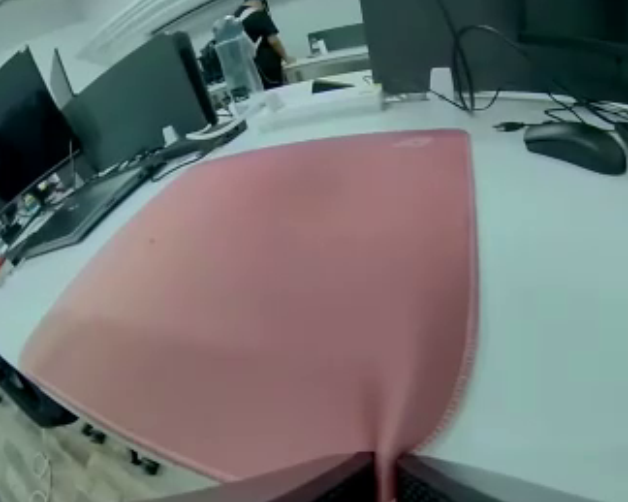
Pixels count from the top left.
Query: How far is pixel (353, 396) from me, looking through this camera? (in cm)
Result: 11.8 cm
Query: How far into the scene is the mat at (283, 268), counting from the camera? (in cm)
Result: 19.3 cm
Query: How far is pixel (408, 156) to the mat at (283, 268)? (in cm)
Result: 19.0 cm
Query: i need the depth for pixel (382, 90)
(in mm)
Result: 482 mm
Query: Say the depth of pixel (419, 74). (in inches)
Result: 17.5 in
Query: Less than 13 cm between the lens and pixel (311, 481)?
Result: yes
